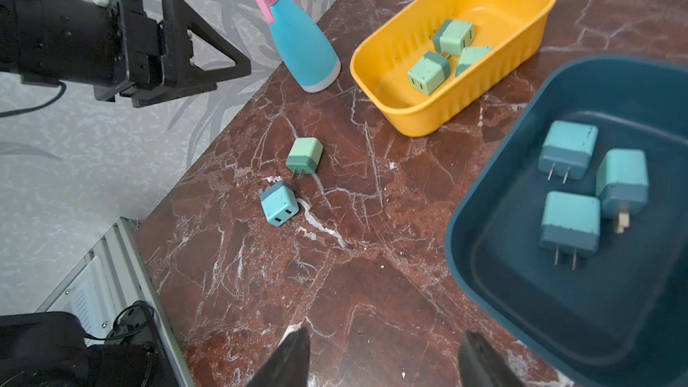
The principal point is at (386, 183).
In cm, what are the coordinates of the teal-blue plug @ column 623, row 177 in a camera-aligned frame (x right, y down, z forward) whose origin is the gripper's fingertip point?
19.7, -5.7, 13.2
